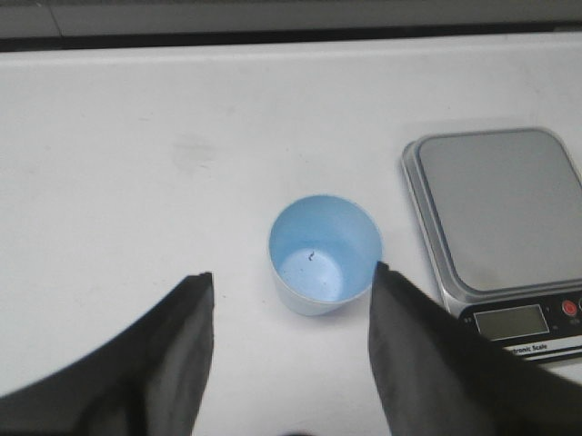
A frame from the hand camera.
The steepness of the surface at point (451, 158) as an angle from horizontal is 2°.
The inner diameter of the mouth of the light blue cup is 3in.
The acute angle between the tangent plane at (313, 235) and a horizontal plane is 85°.
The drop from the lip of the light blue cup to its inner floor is 3in.
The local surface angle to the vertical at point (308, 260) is 85°.
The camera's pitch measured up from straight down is 25°.
